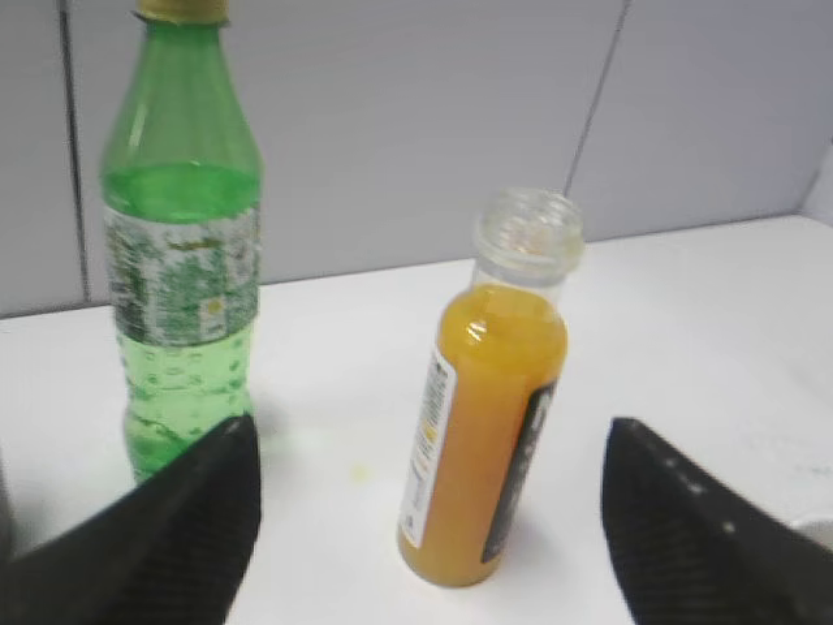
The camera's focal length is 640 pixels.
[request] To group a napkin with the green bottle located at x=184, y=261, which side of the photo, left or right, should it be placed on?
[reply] left
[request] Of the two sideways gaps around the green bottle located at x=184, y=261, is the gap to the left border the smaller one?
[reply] yes
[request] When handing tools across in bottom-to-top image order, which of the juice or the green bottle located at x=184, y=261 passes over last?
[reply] the green bottle
